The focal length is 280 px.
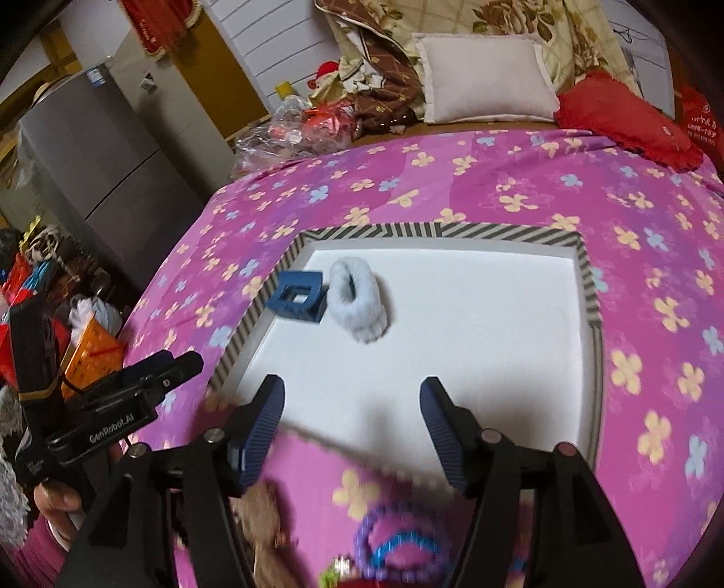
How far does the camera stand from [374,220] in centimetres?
34.8

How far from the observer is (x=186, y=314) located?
431 millimetres

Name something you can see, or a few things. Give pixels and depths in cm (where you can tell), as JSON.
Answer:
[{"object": "orange basket", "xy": [91, 353]}, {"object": "purple bead bracelet", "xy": [401, 543]}, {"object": "fluffy pale-blue scrunchie", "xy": [358, 305], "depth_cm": 22.0}]

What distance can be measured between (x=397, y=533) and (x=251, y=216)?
0.613 m

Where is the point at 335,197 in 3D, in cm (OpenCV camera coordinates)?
(-2.4, -19.6, 45.9)

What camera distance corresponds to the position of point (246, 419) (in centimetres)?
8.5

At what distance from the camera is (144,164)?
3.022 ft

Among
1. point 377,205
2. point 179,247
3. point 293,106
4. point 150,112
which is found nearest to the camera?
point 377,205

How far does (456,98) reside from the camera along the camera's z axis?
0.551 metres

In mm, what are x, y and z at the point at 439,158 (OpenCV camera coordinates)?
(154, -259, 407)

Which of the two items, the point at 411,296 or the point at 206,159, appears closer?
the point at 411,296

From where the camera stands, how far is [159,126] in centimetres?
113.6

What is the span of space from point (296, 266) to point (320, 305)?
0.083m

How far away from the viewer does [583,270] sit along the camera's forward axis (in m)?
0.177

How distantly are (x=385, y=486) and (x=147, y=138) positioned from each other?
159.3 centimetres

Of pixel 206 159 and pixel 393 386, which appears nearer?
pixel 393 386

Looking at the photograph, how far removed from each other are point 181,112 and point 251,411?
1.775 metres

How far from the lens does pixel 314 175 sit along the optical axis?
0.572m
